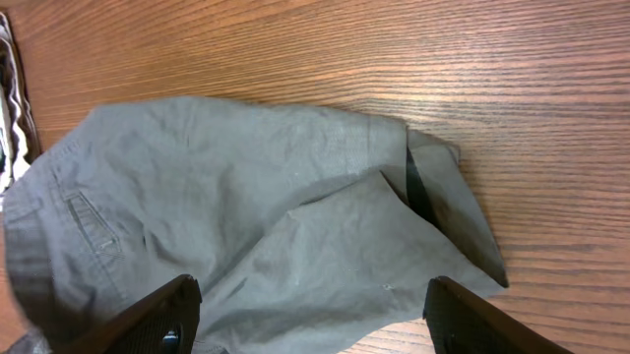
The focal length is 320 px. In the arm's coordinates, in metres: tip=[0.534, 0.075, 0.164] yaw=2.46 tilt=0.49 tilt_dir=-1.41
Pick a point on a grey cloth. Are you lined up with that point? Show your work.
Grey cloth: pixel (270, 200)
Where the gripper would land: (392, 198)
Gap right in the picture: about -0.116 m
Gap up in the picture: about -0.012 m
Picture right, in the arm's axes = (cos(yaw), sin(yaw)) = (cos(2.46), sin(2.46)) = (-0.777, 0.630)
Picture up, in the arm's axes = (-sin(yaw), cos(yaw)) = (-0.630, -0.777)
Move = gap right * picture right + gap up * picture up = -0.116 * (-0.777, 0.630) + (-0.012) * (-0.630, -0.777) = (0.098, -0.064) m
Target = tip + move = (0.534, 0.075) + (0.098, -0.064) = (0.632, 0.011) m
Length of the move = sqrt(0.098^2 + (-0.064)^2) = 0.117 m
Lined up (within 0.02 m)? 0.117 >= 0.02, so no
